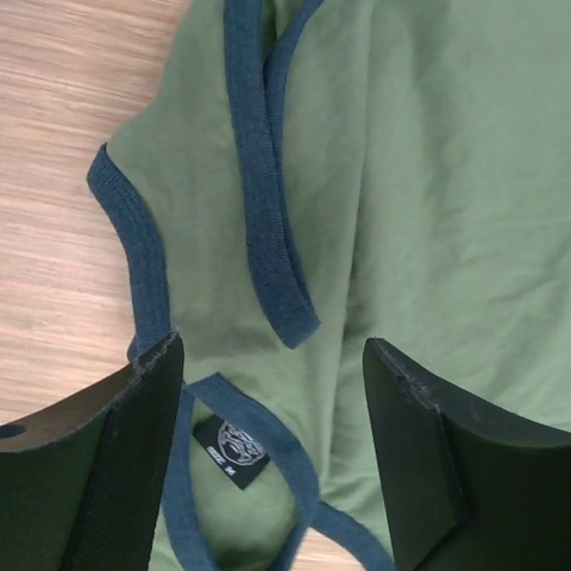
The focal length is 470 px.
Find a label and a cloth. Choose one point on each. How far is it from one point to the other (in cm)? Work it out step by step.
Label: at (232, 449), depth: about 24.0 cm
Cloth: at (427, 175), depth: about 22.0 cm
Difference across the image: about 16.6 cm
Depth difference = 24.0 - 22.0 = 2.0 cm
Straight-line distance = sqrt(difference across the image^2 + depth difference^2) = sqrt(16.6^2 + 2.0^2) = 16.7 cm
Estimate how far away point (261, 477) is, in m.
0.24
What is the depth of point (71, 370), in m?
0.23
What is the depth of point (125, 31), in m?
0.20
